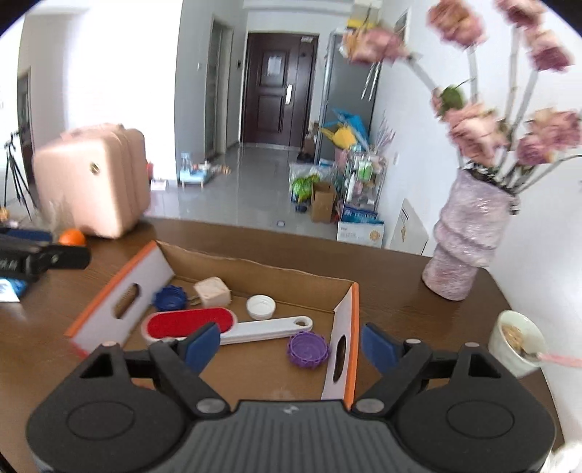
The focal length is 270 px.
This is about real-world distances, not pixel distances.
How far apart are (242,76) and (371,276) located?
4429mm

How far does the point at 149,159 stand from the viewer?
240.1 centimetres

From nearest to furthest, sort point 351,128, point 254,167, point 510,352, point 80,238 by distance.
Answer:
point 510,352, point 80,238, point 351,128, point 254,167

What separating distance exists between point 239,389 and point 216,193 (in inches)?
99.87

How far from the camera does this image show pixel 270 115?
155.88 inches

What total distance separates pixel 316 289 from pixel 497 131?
1.017 ft

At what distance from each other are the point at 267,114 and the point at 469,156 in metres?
4.417

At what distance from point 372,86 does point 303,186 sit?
1299 millimetres

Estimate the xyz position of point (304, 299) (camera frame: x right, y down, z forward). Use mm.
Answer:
(17, 54, 397)

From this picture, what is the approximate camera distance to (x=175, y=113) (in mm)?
2170

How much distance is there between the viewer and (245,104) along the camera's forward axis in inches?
152.39

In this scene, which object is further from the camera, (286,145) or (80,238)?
(286,145)

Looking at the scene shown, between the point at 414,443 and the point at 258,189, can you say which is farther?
the point at 258,189

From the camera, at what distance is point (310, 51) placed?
128.31 inches

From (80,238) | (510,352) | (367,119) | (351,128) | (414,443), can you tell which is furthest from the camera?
(367,119)

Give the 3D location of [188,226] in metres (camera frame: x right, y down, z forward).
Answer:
(-0.232, -0.082, 0.570)

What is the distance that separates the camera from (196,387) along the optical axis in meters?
0.062

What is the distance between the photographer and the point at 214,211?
7.435 ft

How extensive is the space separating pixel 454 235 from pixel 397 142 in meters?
1.439

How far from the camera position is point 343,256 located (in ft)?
1.757

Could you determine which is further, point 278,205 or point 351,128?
point 278,205

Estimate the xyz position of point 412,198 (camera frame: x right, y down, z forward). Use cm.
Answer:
(60.5, -32.5, 124.3)

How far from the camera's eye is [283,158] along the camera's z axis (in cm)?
373.3
